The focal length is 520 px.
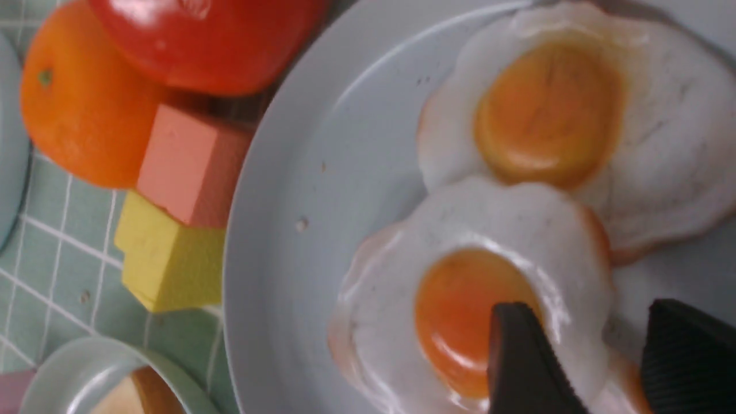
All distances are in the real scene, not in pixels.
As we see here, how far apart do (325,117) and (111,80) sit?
81 millimetres

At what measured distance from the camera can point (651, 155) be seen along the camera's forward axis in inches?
5.13

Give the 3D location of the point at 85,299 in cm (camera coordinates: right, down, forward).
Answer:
(-16.1, 4.5, 28.8)

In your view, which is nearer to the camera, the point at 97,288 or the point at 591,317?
the point at 591,317

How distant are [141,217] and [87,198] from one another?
0.376 feet

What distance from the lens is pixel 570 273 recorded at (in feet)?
0.418

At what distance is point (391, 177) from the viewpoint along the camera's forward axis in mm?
176

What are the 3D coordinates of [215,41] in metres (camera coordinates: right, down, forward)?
(-0.051, -0.054, 0.163)

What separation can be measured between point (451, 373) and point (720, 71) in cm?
9.8

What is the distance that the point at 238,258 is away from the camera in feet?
0.642

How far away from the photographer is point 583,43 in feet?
0.453

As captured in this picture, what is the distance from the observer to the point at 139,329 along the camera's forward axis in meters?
0.259

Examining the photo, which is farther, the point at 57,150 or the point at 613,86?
the point at 57,150

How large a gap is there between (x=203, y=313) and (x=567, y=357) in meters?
0.163

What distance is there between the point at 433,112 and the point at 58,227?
25.4 cm

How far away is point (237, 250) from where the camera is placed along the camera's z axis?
19.6 cm

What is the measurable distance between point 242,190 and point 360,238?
1.90 inches

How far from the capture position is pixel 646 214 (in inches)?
5.20

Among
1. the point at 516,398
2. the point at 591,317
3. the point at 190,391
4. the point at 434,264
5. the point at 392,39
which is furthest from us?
the point at 190,391

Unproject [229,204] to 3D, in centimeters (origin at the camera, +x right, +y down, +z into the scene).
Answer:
(-5.7, -0.4, 19.8)

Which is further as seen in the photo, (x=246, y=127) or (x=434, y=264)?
(x=246, y=127)

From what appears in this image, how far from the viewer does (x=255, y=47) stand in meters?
0.168

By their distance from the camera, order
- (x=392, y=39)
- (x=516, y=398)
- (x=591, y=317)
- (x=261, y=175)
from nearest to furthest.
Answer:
(x=516, y=398) → (x=591, y=317) → (x=392, y=39) → (x=261, y=175)
